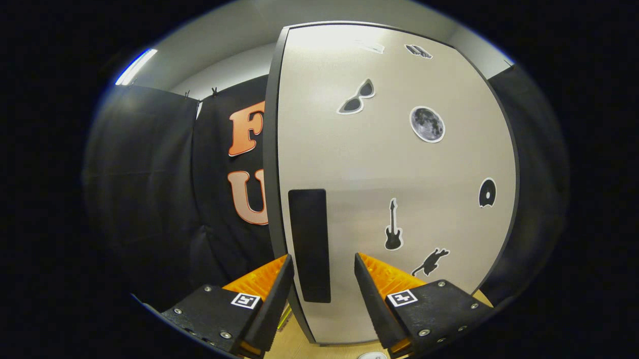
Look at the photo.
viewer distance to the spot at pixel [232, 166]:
749 mm
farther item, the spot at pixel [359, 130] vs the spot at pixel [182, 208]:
the spot at pixel [182, 208]
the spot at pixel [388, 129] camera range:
145 mm
